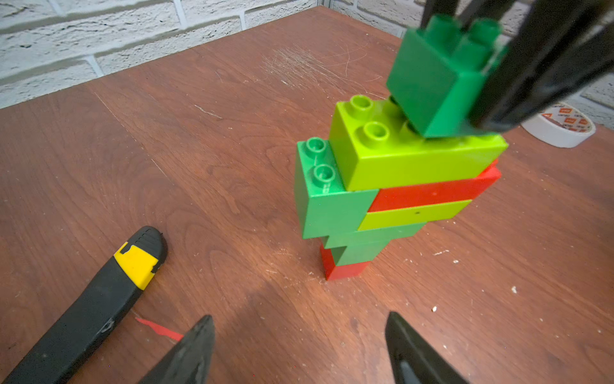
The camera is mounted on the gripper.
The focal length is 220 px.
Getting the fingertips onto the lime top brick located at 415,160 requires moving 40 mm to the right, 64 mm up and 12 mm forward.
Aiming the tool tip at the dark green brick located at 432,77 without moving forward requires 40 mm to the right and 89 mm up.
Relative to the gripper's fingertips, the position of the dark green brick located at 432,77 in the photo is higher.
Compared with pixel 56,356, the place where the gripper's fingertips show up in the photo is higher.
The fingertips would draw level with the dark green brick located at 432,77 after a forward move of 13 mm.
